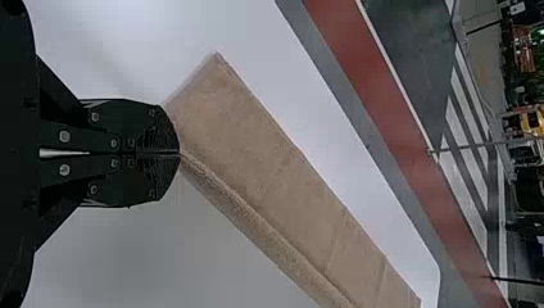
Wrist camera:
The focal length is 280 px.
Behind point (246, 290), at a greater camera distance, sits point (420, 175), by two hundred seventy-one centimetres.
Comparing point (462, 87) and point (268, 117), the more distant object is point (462, 87).
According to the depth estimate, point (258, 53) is forty-eight centimetres from the camera.
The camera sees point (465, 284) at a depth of three hundred fifty-one centimetres.
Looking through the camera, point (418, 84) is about three hundred fifty-three centimetres away.
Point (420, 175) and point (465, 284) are one hundred sixty-nine centimetres apart.
